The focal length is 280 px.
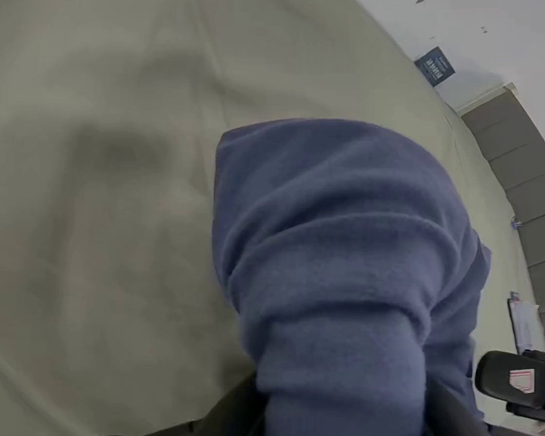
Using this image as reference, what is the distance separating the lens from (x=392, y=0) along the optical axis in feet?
2.42

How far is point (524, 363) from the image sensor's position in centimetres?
11.3

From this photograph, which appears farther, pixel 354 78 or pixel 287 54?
pixel 354 78

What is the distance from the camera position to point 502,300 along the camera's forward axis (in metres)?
0.41

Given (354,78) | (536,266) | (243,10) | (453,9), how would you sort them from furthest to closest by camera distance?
(453,9), (536,266), (354,78), (243,10)

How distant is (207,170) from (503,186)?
1102mm

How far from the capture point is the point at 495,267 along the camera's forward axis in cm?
43.6

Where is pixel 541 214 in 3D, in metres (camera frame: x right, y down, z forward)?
(0.903, -0.026, 0.636)

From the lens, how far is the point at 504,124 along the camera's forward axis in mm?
836

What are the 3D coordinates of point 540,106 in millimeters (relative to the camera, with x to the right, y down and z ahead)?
(1391, -654, 925)

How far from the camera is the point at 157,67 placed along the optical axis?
0.13 metres

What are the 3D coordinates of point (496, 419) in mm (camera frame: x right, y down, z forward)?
(281, 278, 218)

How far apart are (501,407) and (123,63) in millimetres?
545

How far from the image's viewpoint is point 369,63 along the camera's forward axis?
1.220 ft

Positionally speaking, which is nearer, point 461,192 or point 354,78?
point 354,78

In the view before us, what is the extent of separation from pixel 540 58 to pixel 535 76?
0.11 metres

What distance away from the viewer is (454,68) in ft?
3.03

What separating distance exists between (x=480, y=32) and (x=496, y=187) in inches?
26.51

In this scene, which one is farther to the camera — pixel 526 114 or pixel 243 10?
pixel 526 114

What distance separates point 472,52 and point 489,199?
2.398ft

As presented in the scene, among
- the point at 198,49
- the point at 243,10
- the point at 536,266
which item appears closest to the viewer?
the point at 198,49

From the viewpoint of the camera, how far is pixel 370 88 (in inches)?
12.61

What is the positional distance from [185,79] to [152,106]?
0.03 m
